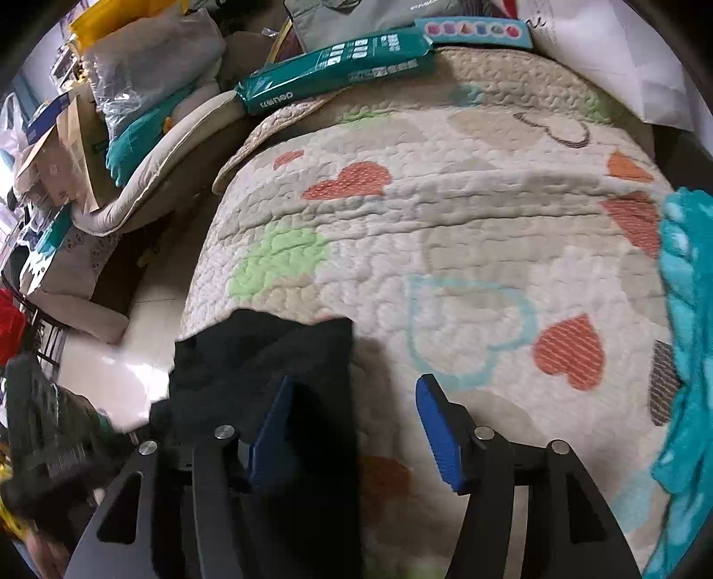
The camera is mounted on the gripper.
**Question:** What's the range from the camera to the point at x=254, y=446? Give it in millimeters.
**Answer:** approximately 69 millimeters

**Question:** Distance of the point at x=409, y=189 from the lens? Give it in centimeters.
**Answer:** approximately 22.4 centimeters

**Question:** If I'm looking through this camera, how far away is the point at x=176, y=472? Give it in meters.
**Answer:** approximately 0.060 meters

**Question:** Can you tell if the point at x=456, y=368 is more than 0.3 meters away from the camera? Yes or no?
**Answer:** no

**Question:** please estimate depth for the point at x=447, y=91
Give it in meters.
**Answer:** approximately 0.306 meters

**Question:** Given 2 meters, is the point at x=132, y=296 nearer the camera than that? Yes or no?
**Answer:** yes

